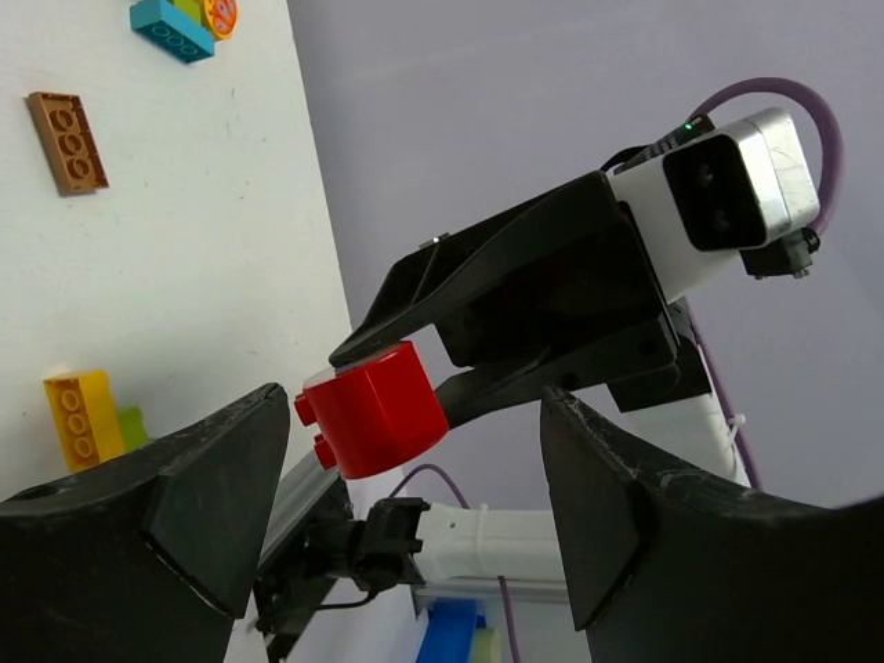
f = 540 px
the brown lego at (60, 118) lateral offset relative to the gripper	251 mm to the left
fingers to the brown lego at (60, 118) forward along the tool axis	265 mm
